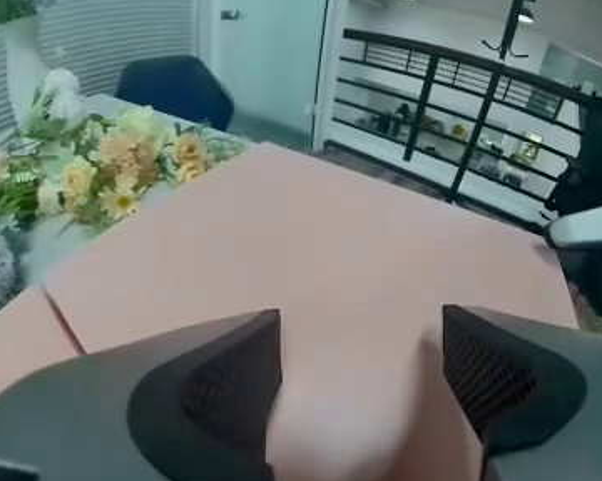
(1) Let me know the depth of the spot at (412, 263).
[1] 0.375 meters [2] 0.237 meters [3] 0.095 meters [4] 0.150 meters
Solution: 4
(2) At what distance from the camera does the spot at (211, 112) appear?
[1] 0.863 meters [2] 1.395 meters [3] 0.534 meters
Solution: 1
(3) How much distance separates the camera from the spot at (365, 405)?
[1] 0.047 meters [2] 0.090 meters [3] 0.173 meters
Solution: 2
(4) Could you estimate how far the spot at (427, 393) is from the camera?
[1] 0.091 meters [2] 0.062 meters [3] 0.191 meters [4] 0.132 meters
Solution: 1
